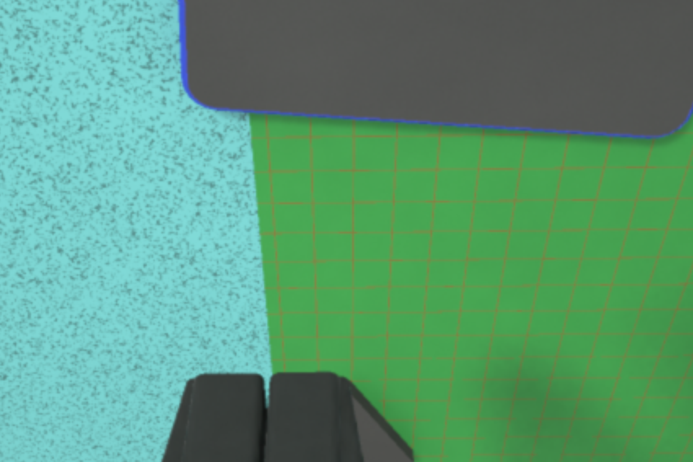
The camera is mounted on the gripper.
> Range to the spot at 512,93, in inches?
9.4 in.
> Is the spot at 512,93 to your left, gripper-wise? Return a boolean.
False
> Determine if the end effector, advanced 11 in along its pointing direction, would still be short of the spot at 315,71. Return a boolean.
False
